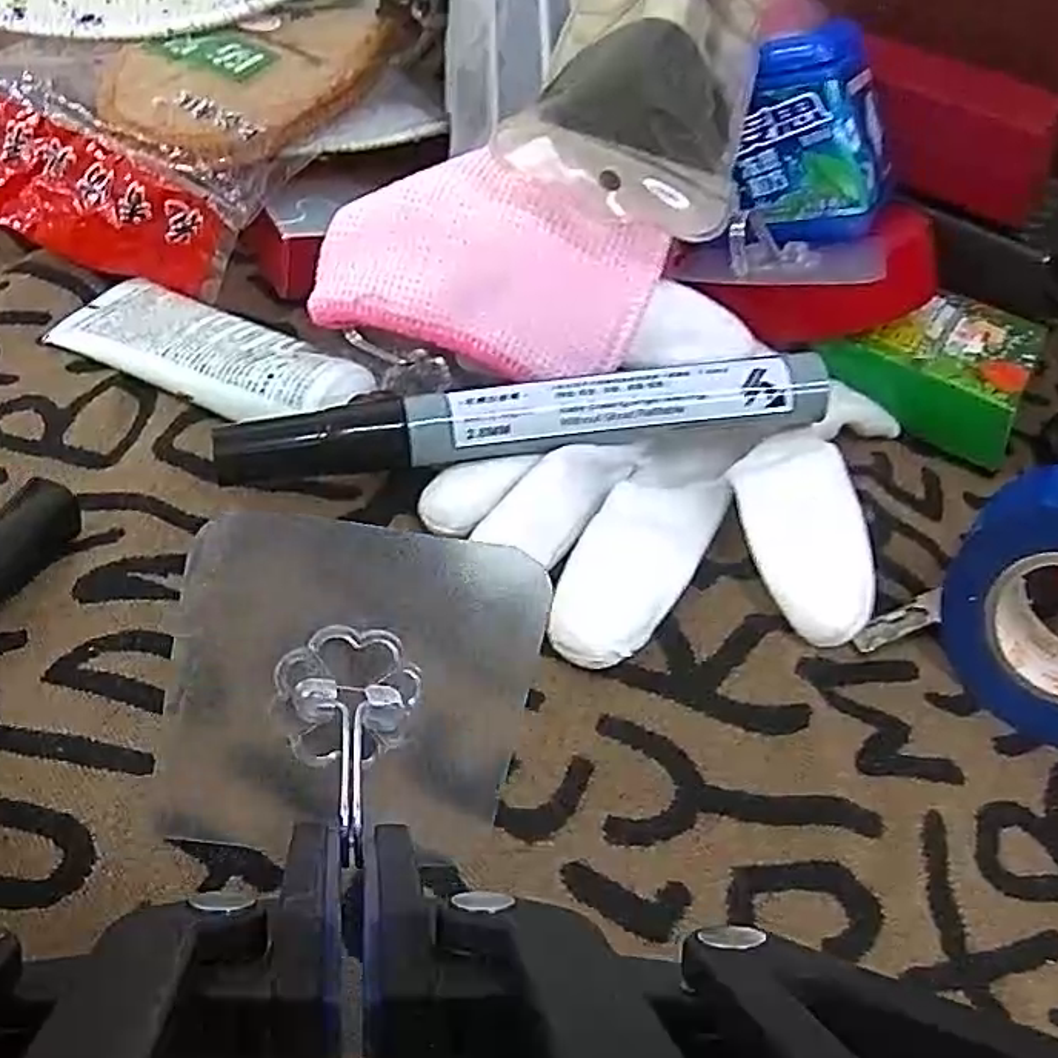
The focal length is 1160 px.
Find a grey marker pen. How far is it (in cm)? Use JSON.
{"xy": [763, 394], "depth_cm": 24.8}
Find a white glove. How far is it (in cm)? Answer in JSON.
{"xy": [634, 519], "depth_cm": 24.3}
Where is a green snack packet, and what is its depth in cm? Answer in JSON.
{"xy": [951, 366], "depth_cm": 27.6}
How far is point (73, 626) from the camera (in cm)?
23.2
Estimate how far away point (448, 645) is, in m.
0.160
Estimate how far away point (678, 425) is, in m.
0.250
